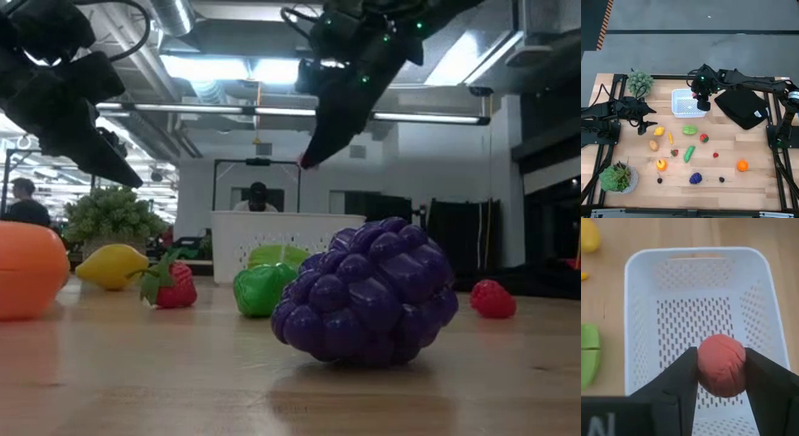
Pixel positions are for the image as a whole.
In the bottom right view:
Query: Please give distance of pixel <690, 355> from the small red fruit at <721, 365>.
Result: That's roughly 0.019 metres.
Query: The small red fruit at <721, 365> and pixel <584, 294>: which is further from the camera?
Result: The farther one is pixel <584, 294>.
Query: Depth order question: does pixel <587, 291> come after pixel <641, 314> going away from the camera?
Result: Yes.
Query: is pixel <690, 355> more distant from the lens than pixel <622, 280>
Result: No.
